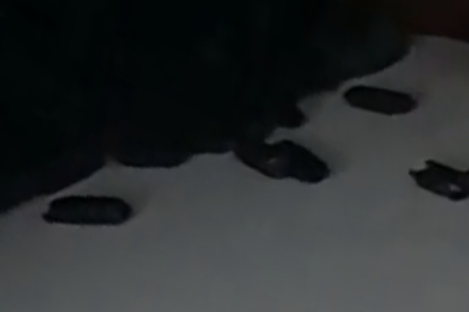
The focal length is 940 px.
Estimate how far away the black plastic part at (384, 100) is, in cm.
84.7
